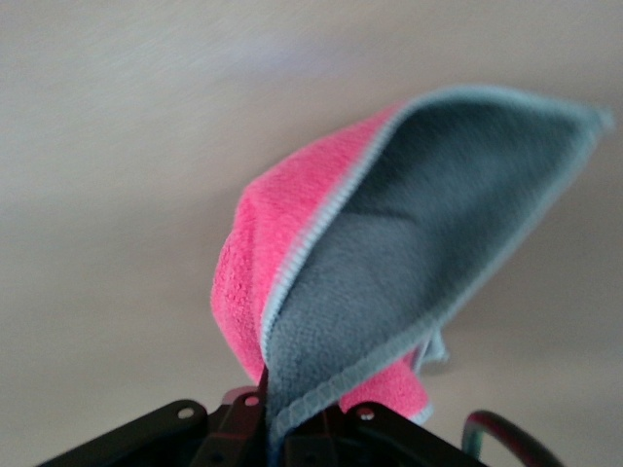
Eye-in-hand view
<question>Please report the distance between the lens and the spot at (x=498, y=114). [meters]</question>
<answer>Somewhere near 0.165 m.</answer>
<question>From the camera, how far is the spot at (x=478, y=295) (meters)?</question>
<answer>Close to 0.199 m.</answer>
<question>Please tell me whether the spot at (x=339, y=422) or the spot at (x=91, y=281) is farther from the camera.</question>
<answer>The spot at (x=91, y=281).</answer>
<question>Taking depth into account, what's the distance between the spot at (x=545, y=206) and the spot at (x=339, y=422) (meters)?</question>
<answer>0.141 m</answer>
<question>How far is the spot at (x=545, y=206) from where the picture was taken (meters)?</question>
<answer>Somewhere near 0.179 m.</answer>
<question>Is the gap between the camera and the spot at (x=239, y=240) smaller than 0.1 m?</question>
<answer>no</answer>
